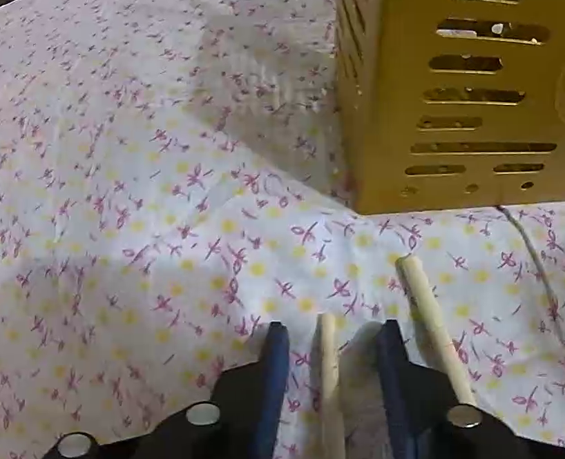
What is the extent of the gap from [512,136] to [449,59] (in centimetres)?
3.8

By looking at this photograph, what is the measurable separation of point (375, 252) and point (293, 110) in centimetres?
7.0

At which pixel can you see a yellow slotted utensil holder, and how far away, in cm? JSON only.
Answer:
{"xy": [531, 34], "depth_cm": 8.1}

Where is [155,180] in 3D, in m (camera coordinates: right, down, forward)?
(-0.049, -0.019, 0.157)

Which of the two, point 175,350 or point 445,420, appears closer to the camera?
point 445,420

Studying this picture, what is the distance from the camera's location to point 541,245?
5.16 inches

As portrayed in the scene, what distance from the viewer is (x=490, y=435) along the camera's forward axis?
0.07 metres

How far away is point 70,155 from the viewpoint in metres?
0.17

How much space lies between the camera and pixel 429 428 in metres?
0.07

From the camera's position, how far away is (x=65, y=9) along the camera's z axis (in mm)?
249

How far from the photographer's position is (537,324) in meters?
0.12

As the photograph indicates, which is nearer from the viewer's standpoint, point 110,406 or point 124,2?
point 110,406

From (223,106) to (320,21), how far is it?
7.7 cm

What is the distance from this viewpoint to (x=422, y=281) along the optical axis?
0.418 feet

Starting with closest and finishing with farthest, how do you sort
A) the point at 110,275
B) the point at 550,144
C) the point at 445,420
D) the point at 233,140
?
1. the point at 445,420
2. the point at 550,144
3. the point at 110,275
4. the point at 233,140

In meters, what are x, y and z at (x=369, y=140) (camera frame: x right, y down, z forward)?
(0.024, -0.025, 0.115)

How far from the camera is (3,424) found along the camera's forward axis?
11.4cm

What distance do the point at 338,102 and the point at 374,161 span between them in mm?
57
